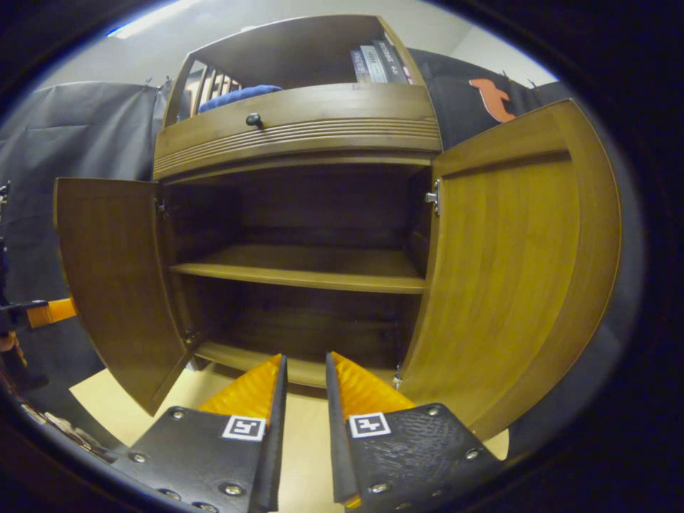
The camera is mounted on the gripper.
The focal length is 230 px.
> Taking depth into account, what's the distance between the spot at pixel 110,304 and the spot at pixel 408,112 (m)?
0.554 m
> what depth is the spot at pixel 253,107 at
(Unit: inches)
10.5 in
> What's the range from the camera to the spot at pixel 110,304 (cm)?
20.6 cm
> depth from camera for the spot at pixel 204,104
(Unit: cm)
29.4 cm
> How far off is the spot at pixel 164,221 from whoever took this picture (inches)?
13.7 in
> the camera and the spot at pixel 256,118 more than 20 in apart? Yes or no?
no
